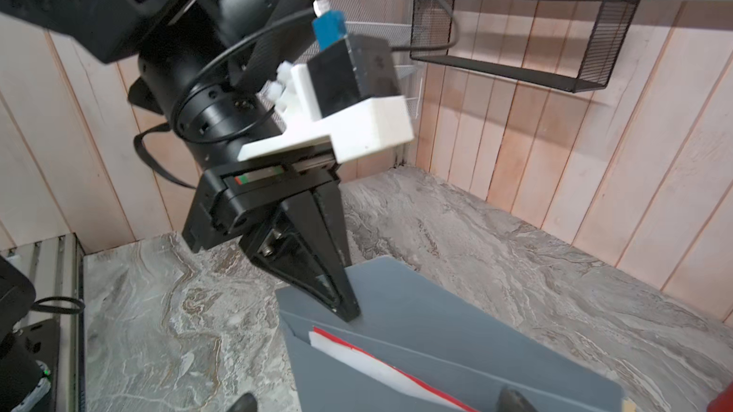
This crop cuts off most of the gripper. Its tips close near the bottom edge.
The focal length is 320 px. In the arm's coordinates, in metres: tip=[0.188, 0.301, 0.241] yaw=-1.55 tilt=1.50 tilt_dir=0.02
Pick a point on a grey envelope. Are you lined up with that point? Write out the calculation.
Grey envelope: at (414, 324)
Where the gripper would land if it went straight down: below the picture
Gap right in the picture: about 0.018 m
Gap up in the picture: about 0.074 m
Picture right, in the arm's axes = (cos(yaw), sin(yaw)) = (cos(-1.55), sin(-1.55)) = (0.021, -1.000)
Picture up, in the arm's axes = (-sin(yaw), cos(yaw)) = (1.000, 0.021)
Move = gap right * picture right + gap up * picture up = 0.018 * (0.021, -1.000) + 0.074 * (1.000, 0.021) = (0.074, -0.016) m
New position = tip + move = (0.188, 0.301) + (0.074, -0.016) = (0.262, 0.285) m
Length of the move = sqrt(0.074^2 + (-0.016)^2) = 0.076 m
Lined up (within 0.02 m)? 0.076 >= 0.02, so no
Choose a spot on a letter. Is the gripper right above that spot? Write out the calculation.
Letter: at (374, 365)
Where the gripper would land if it went straight down: below the picture
Gap right in the picture: about -0.005 m
Gap up in the picture: about 0.072 m
Picture right, in the arm's axes = (cos(yaw), sin(yaw)) = (cos(-1.55), sin(-1.55)) = (0.021, -1.000)
Picture up, in the arm's axes = (-sin(yaw), cos(yaw)) = (1.000, 0.021)
Move = gap right * picture right + gap up * picture up = -0.005 * (0.021, -1.000) + 0.072 * (1.000, 0.021) = (0.072, 0.007) m
New position = tip + move = (0.188, 0.301) + (0.072, 0.007) = (0.260, 0.308) m
Length of the move = sqrt(0.072^2 + 0.007^2) = 0.072 m
Lined up (within 0.02 m)? 0.072 >= 0.02, so no
